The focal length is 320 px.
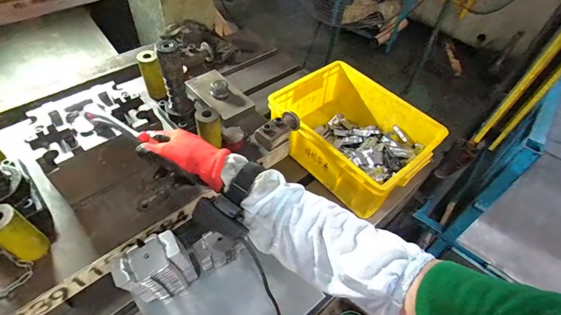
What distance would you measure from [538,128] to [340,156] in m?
1.08

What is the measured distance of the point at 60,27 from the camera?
1.18m

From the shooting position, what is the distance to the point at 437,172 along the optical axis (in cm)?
79.7

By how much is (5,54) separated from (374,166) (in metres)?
1.24

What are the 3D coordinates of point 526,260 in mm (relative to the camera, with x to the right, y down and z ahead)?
(767, 320, 983)

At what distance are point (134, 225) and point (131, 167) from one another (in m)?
0.10

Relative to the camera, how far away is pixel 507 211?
1174mm

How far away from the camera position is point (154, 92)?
68.5cm

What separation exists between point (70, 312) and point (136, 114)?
1.150ft

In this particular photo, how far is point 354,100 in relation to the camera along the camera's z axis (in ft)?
2.99

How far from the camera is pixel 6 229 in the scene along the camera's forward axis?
407mm

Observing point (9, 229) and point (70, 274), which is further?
point (70, 274)

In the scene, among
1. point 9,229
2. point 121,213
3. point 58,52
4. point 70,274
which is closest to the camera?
point 9,229

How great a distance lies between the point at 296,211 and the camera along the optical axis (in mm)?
372

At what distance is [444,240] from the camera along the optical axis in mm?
1016

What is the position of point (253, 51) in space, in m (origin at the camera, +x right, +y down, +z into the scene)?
(-0.093, -0.378, 1.132)

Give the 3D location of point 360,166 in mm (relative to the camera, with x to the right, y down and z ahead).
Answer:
(179, 19, 707)

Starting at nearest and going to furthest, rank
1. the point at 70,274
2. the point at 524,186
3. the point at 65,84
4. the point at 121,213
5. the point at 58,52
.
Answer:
the point at 70,274 < the point at 121,213 < the point at 65,84 < the point at 58,52 < the point at 524,186

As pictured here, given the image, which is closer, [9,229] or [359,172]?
[9,229]

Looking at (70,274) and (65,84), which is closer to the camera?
(70,274)

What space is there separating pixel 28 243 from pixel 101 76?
0.55 metres

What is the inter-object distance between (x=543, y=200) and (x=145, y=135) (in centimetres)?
137.6

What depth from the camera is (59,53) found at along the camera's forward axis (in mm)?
1103
